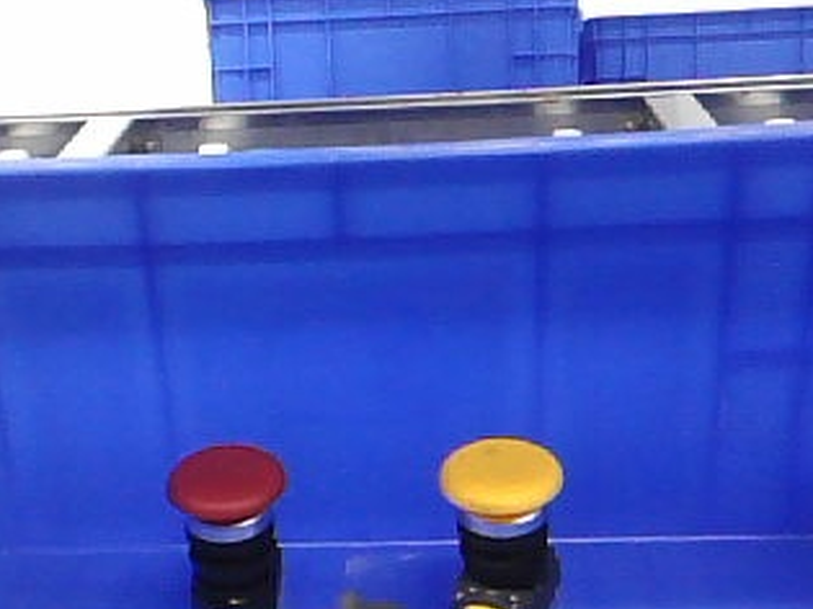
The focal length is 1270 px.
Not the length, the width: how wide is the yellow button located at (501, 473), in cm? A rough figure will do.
4 centimeters

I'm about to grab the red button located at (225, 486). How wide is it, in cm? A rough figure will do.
4 centimeters

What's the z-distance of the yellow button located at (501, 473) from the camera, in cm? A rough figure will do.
40 centimeters

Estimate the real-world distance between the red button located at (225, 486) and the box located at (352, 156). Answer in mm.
122 millimeters

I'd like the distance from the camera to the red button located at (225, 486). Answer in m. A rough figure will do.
0.41 meters

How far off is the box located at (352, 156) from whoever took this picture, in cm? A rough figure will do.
44 centimeters

